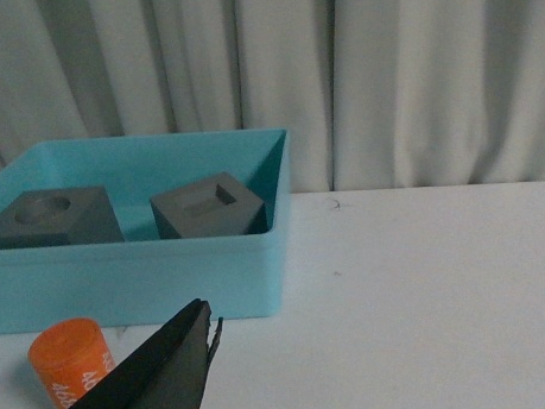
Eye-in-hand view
In this image, how far are the gripper's fingertips from the orange cylinder at (70, 357)? Tell me briefly.
Roughly 30.8 cm.

